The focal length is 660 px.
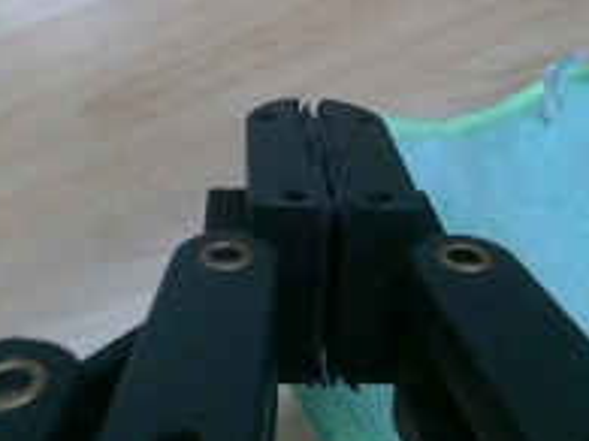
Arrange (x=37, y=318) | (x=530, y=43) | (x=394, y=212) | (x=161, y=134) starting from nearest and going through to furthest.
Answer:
(x=394, y=212), (x=37, y=318), (x=161, y=134), (x=530, y=43)

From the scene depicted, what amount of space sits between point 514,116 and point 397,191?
0.189m

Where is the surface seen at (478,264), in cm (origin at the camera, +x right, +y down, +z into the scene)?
(2.2, 0.5, 7.9)

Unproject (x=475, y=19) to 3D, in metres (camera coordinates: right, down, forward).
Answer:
(0.079, -0.088, 0.284)

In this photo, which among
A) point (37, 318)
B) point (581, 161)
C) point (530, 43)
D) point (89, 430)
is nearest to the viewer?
point (89, 430)

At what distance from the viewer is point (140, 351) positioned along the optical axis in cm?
6.3

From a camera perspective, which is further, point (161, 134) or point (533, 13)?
point (533, 13)

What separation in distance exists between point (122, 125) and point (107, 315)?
0.071 m

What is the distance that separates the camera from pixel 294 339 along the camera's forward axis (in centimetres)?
8.9

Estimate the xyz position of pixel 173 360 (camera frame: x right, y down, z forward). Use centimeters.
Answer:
(-1.1, 1.3, 6.2)

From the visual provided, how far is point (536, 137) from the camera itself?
0.257m

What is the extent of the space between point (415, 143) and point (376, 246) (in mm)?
167

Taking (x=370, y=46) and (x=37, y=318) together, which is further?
(x=370, y=46)

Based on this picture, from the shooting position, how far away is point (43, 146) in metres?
0.221

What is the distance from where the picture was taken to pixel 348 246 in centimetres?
8.7

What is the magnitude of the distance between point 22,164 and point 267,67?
0.322 ft

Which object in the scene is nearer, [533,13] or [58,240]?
[58,240]

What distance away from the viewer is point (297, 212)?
87mm

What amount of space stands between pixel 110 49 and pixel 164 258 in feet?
0.295

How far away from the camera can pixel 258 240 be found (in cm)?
8.2

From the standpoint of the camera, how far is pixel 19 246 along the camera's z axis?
0.669 ft

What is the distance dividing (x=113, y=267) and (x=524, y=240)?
0.464ft

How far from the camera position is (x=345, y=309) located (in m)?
0.088
